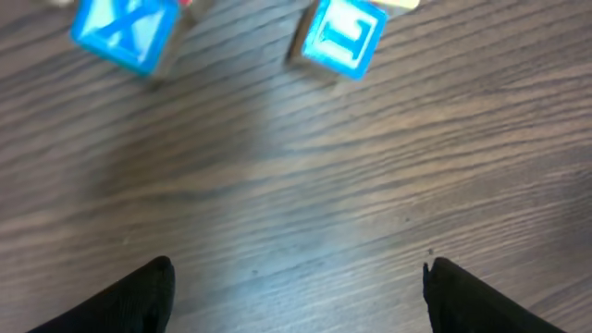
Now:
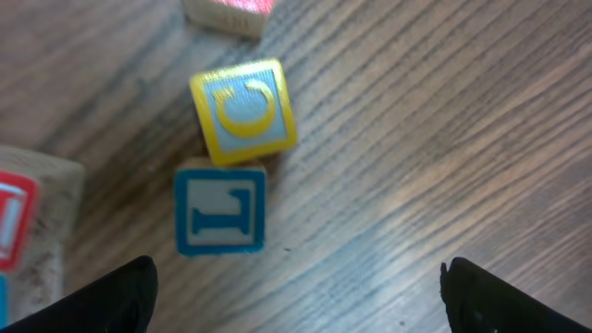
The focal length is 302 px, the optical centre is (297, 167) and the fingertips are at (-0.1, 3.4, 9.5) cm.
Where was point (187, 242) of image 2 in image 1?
[312, 45]
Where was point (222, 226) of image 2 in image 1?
[342, 44]
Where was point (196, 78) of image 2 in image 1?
out of view
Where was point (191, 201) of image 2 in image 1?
[330, 14]
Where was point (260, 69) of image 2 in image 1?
out of view
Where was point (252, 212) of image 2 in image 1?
[365, 43]
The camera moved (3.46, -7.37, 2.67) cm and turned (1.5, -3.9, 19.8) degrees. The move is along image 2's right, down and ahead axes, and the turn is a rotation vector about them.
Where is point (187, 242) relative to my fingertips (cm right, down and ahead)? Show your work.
In image 1: (312, 45)
Lens distortion: small
Corrected for the turn = (312, 45) rotated by (-1.5, 3.9, -19.8) degrees = (291, 52)
Parallax in y = 52 - 242 = -190 px
Pixels from centre = 52 - 167 = -115 px
Depth = (focal length * move down - pixels from centre * move ahead) / parallax = (302 * (-7.37) - (-115) * 2.67) / (-190) = (-2225.74 - (-307.05)) / (-190) = -1918.69 / (-190) = 10.1 cm
Right of the camera = (x - centre x) * depth / focal length = (187 - 297) * 10.1 / 302 = -3.7 cm
Down from the camera = (y - centre y) * depth / focal length = (242 - 167) * 10.1 / 302 = 2.5 cm
Offset = (right, down, depth) - fingertips = (-3.7, 2.5, 10.1) - (-0.1, 3.4, 9.5) = (-3.6, -0.9, 0.6) cm
If I closed now, would that point be between the fingertips? maybe
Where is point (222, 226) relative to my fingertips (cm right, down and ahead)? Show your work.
In image 1: (342, 44)
Lens distortion: small
Corrected for the turn = (342, 44) rotated by (-1.5, 3.9, -19.8) degrees = (319, 41)
Parallax in y = 41 - 226 = -185 px
Pixels from centre = 41 - 167 = -126 px
Depth = (focal length * move down - pixels from centre * move ahead) / parallax = (302 * (-7.37) - (-126) * 2.67) / (-185) = (-2225.74 - (-336.42)) / (-185) = -1889.32 / (-185) = 10.2 cm
Right of the camera = (x - centre x) * depth / focal length = (222 - 297) * 10.2 / 302 = -2.5 cm
Down from the camera = (y - centre y) * depth / focal length = (226 - 167) * 10.2 / 302 = 2.0 cm
Offset = (right, down, depth) - fingertips = (-2.5, 2.0, 10.2) - (-0.1, 3.4, 9.5) = (-2.4, -1.4, 0.7) cm
If I closed now, would that point be between the fingertips? maybe
